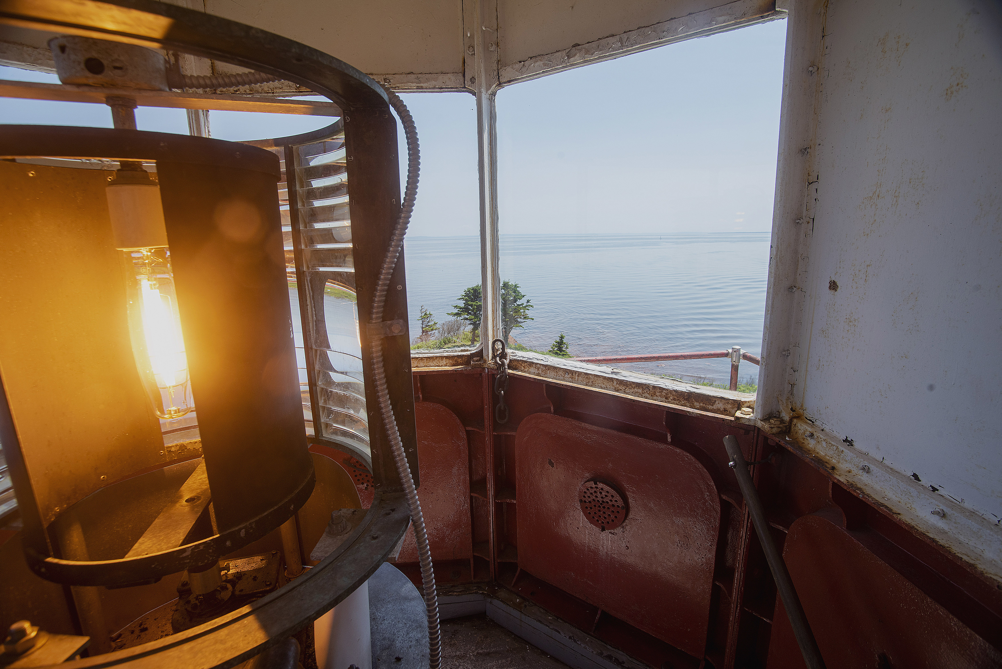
How wide does the white cylindrical base near (136, 216) measure? A rough figure will do. Reply in plain English.
The white cylindrical base near (136, 216) has a width of 6 cm.
what depth is the red painted metal panel near (635, 550) at
A rough figure will do. Reply in plain English.
The range from the camera to the red painted metal panel near (635, 550) is 118 cm.
real length of the red painted metal panel near (635, 550)? A rough figure will do. Reply in plain English.
End to end, the red painted metal panel near (635, 550) spans about 58 cm.
